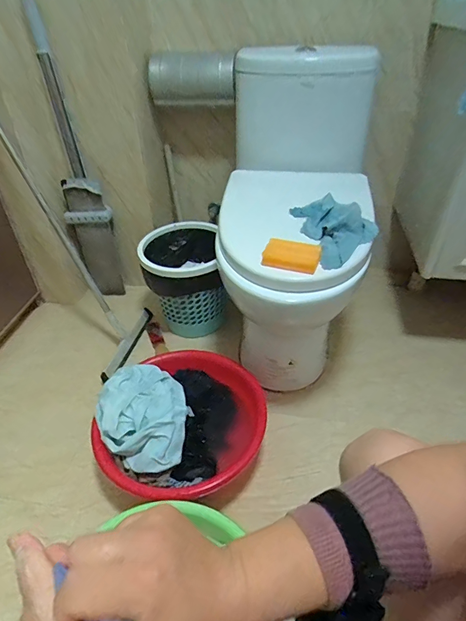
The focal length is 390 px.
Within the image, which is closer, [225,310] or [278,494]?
[278,494]

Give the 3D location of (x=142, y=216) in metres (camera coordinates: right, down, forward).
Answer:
(-0.279, -0.292, 1.211)

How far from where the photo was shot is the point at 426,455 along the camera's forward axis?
332mm

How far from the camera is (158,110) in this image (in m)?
1.133

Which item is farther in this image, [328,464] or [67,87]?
[67,87]

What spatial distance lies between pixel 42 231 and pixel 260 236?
25.66 inches

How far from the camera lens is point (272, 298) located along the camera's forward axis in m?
0.723

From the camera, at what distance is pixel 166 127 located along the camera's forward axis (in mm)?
1172

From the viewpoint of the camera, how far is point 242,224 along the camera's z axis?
108.6 cm

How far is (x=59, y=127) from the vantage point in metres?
1.050

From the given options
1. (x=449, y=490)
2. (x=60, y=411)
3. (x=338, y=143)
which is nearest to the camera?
(x=449, y=490)

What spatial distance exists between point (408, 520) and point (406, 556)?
0.077ft

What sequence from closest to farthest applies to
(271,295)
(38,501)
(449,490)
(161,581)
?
(161,581) → (449,490) → (271,295) → (38,501)

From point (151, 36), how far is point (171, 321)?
79.8cm

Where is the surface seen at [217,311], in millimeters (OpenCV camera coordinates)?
(-44, 2, 1094)

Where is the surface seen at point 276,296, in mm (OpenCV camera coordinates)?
(80, -26, 723)

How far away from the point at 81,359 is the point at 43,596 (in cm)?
91.9

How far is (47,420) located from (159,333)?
380 millimetres

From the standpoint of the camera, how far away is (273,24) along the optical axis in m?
1.004

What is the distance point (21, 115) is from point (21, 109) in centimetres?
1.8

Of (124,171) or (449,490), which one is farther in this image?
(124,171)

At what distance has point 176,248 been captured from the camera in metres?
1.178

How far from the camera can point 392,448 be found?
42.8 cm
